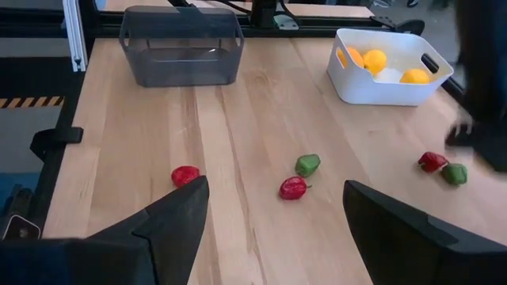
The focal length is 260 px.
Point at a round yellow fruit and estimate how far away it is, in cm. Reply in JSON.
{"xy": [374, 58], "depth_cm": 50.4}
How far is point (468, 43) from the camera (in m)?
0.252
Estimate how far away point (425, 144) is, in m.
0.441
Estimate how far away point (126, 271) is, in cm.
4.8
